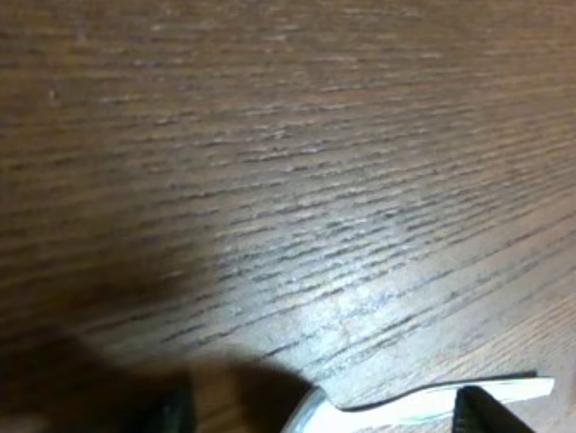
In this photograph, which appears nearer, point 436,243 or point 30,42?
point 30,42

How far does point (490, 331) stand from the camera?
0.156 m

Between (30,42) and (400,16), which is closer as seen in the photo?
(30,42)

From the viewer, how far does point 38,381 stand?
0.085 m

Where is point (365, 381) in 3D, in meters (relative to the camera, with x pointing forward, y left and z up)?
(0.129, -0.018, -0.038)

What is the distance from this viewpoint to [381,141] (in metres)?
0.115

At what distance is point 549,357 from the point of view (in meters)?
0.182

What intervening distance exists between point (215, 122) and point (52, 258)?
32 mm

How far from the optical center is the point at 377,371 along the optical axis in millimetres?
130

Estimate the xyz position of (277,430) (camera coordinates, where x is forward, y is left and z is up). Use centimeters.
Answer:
(11.5, 0.2, -4.4)

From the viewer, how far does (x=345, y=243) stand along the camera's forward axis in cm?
11.5

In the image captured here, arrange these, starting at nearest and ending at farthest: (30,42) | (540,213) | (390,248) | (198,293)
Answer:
(30,42) → (198,293) → (390,248) → (540,213)

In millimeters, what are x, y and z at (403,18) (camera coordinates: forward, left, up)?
(111, -23, 40)

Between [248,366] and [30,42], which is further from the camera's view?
[248,366]

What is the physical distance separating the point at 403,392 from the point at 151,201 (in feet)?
0.276

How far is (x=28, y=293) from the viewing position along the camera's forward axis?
81 mm

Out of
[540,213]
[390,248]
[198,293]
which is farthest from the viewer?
[540,213]

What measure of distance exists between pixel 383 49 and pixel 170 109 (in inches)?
1.81

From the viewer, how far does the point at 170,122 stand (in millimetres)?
88

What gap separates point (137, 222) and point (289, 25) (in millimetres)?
42

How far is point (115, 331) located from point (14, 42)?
4.4 cm

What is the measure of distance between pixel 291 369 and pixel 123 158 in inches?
2.17

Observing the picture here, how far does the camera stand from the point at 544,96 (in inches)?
5.77
